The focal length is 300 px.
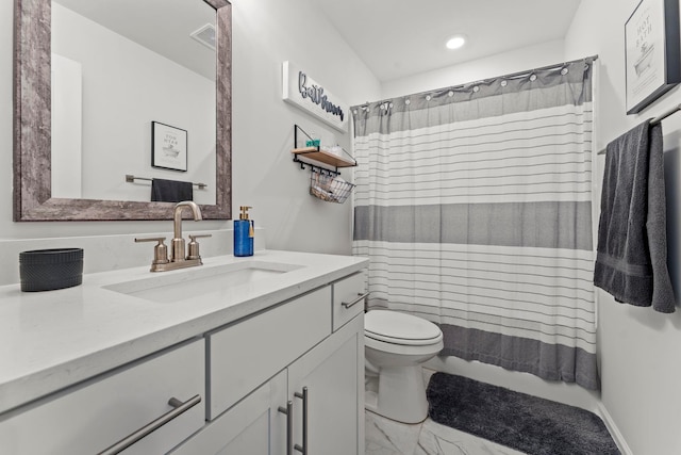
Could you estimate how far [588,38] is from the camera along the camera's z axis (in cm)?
175

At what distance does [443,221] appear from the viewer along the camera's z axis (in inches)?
80.3

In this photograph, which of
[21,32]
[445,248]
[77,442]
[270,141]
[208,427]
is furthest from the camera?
[445,248]

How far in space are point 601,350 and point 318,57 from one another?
2.38 metres

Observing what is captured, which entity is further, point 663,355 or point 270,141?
point 270,141

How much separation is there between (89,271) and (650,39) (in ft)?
6.66

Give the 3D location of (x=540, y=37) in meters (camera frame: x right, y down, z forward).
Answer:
(1.47, -1.40, 2.21)

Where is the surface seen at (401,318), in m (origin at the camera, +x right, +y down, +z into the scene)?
(0.37, 0.55, 1.84)

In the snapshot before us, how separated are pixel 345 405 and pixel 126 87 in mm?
1283

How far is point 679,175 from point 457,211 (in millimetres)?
1062

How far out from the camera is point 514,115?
1.84 metres

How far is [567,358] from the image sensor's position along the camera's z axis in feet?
5.59

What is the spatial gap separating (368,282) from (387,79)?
1918 mm

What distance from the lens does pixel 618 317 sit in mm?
1414

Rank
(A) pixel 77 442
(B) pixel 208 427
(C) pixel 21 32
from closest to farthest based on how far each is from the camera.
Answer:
1. (A) pixel 77 442
2. (B) pixel 208 427
3. (C) pixel 21 32

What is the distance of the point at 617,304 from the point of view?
143cm

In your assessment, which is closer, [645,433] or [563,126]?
[645,433]

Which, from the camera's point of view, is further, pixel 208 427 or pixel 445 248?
pixel 445 248

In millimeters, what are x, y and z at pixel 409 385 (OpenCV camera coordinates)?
(370, 849, 1616)

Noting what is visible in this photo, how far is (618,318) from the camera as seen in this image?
4.64 feet

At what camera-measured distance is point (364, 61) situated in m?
2.53

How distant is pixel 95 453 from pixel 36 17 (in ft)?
3.44

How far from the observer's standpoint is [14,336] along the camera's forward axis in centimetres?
43
